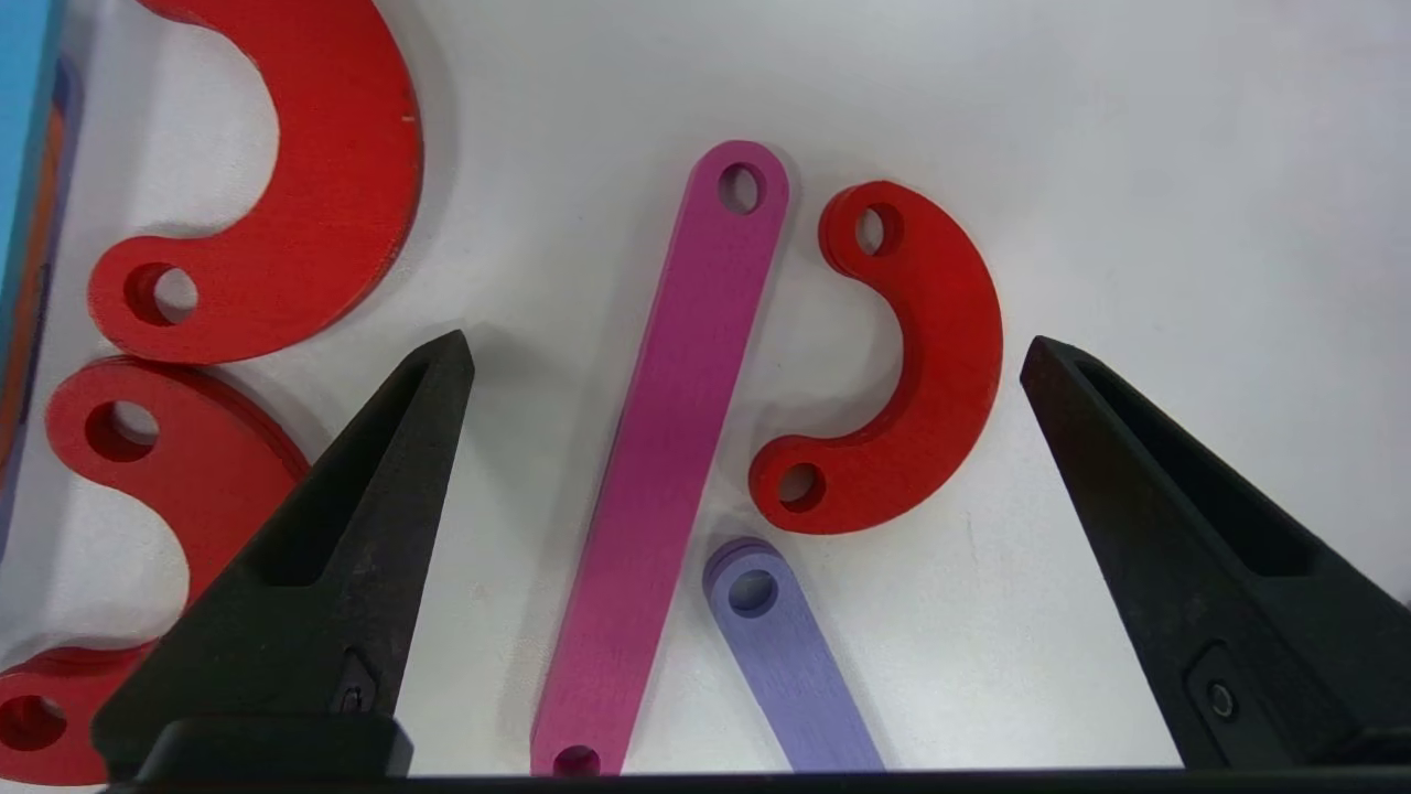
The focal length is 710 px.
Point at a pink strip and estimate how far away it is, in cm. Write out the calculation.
Pixel: (722, 240)
Edges: (613, 449), (707, 476)
Span in pixels = √((707 − 613)² + (476 − 449)²) = 98 px
Physical span ≈ 1.8 cm
Depth = focal length × physical span ÷ span in pixels = 710 × 1.8 ÷ 98 = 13.0 cm
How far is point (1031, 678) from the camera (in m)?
0.17
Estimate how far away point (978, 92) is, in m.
0.14
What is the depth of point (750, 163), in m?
0.13
